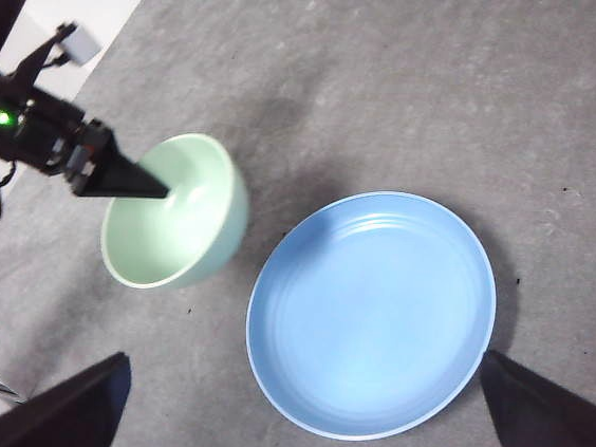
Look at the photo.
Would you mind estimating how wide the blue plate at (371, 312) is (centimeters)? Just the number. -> 19.3
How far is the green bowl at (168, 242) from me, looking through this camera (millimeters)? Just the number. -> 421
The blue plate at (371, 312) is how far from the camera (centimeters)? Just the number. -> 37.6
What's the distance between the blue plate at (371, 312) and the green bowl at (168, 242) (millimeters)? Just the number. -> 187
